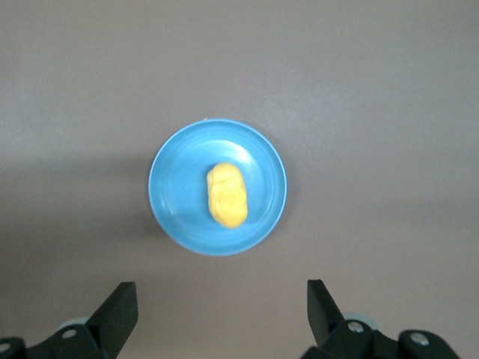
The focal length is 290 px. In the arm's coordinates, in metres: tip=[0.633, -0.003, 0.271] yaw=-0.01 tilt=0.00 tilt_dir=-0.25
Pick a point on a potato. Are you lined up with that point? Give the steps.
Potato: pixel (227, 194)
Going straight down, the gripper lands at: (230, 206)
Offset right in the picture ≈ -0.005 m
Offset up in the picture ≈ 0.016 m
Picture right, in the arm's axes = (cos(yaw), sin(yaw)) = (cos(-0.01), sin(-0.01)) = (1.000, -0.010)
Picture up, in the arm's axes = (-sin(yaw), cos(yaw)) = (0.010, 1.000)
Move = offset right · picture right + offset up · picture up = -0.005 · (1.000, -0.010) + 0.016 · (0.010, 1.000) = (-0.005, 0.016) m
New position = tip + move = (0.633, -0.003) + (-0.005, 0.016) = (0.628, 0.013) m
Distance to move = √((-0.005)² + 0.016²) = 0.017 m
Lined up (within 0.02 m)? 0.017 < 0.02, so yes
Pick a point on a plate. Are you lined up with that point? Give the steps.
Plate: pixel (177, 210)
Going straight down, the gripper lands at: (230, 206)
Offset right in the picture ≈ -0.082 m
Offset up in the picture ≈ -0.015 m
Picture right, in the arm's axes = (cos(yaw), sin(yaw)) = (cos(-0.01), sin(-0.01)) = (1.000, -0.010)
Picture up, in the arm's axes = (-sin(yaw), cos(yaw)) = (0.010, 1.000)
Move = offset right · picture right + offset up · picture up = -0.082 · (1.000, -0.010) + (-0.015) · (0.010, 1.000) = (-0.082, -0.014) m
New position = tip + move = (0.633, -0.003) + (-0.082, -0.014) = (0.551, -0.017) m
Distance to move = √((-0.082)² + (-0.014)²) = 0.083 m
Lined up (within 0.02 m)? 0.083 ≥ 0.02, so no
